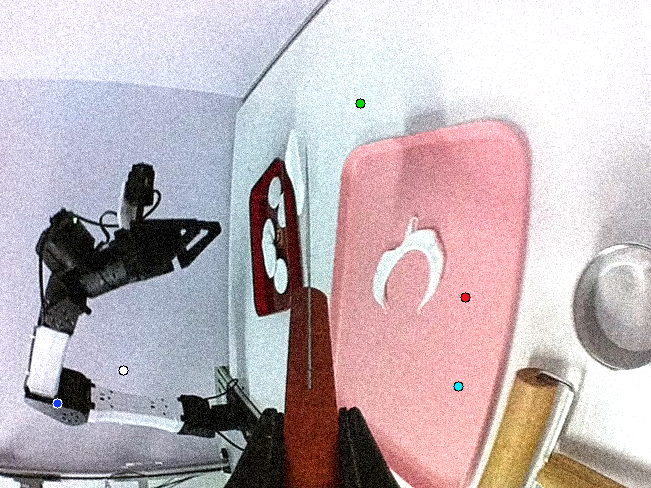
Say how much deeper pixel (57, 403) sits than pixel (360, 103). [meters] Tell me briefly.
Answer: Relative to pixel (360, 103), pixel (57, 403) is further back by 0.072 meters.
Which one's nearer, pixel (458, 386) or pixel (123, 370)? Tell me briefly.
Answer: Depth-wise, of pixel (458, 386) and pixel (123, 370), the nearer is pixel (458, 386).
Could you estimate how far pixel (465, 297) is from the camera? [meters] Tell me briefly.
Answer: The image puts pixel (465, 297) at a depth of 0.240 meters.
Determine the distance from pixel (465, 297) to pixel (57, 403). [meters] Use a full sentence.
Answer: Measured point to point, pixel (465, 297) and pixel (57, 403) are 0.637 meters apart.
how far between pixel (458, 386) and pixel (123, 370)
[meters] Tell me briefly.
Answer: The estimated distance from pixel (123, 370) to pixel (458, 386) is 0.823 meters.
